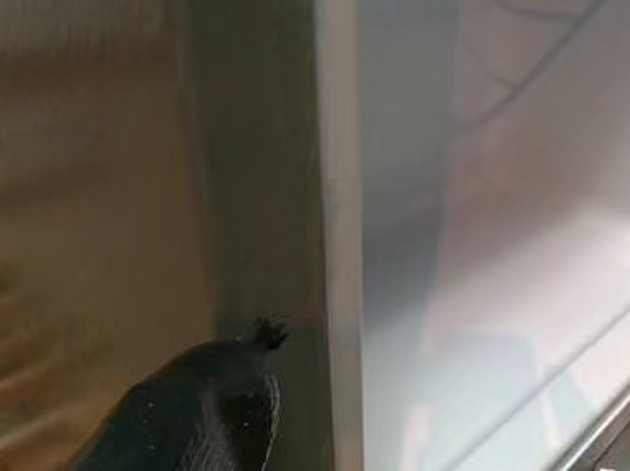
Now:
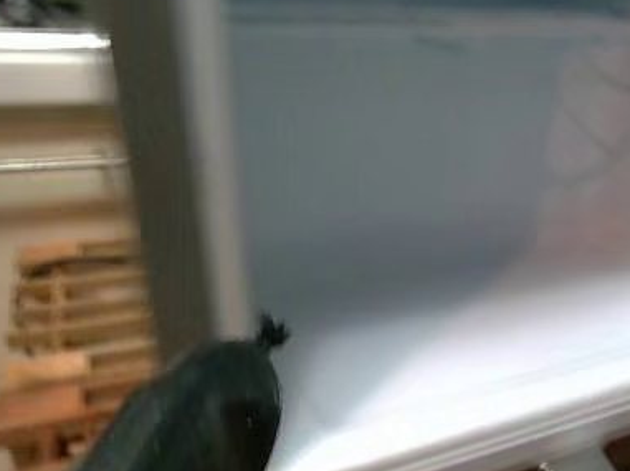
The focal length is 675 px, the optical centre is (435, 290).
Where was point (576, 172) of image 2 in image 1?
[481, 114]
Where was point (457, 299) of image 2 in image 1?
[413, 291]
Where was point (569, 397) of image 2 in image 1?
[604, 386]
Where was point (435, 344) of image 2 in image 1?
[427, 358]
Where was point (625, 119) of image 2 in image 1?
[534, 48]
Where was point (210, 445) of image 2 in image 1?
on the gripper
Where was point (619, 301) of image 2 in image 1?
[573, 254]
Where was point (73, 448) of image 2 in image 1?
out of view
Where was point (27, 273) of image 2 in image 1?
out of view
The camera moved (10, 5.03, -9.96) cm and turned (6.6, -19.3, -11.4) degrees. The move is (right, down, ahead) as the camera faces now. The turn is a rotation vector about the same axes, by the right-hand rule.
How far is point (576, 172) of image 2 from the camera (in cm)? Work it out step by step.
In image 1: (481, 114)
Lens distortion: small
With the camera's turn undone = (481, 114) rotated by (-6.6, 19.3, 11.4) degrees = (749, 220)
Disparity in x = 749 - 576 = 173 px
Pixels from centre = 749 - 435 = 314 px
Depth = (focal length * move right - pixels from centre * move ahead) / disparity = (675 * 10 - 314 * (-9.96)) / 173 = (6750 - (-3127.44)) / 173 = 9877.44 / 173 = 57.1 cm
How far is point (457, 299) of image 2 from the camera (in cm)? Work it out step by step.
In image 1: (413, 291)
Lens distortion: small
With the camera's turn undone = (413, 291) rotated by (-6.6, 19.3, 11.4) degrees = (638, 390)
Disparity in x = 638 - 457 = 181 px
Pixels from centre = 638 - 435 = 203 px
Depth = (focal length * move right - pixels from centre * move ahead) / disparity = (675 * 10 - 203 * (-9.96)) / 181 = (6750 - (-2021.88)) / 181 = 8771.88 / 181 = 48.5 cm
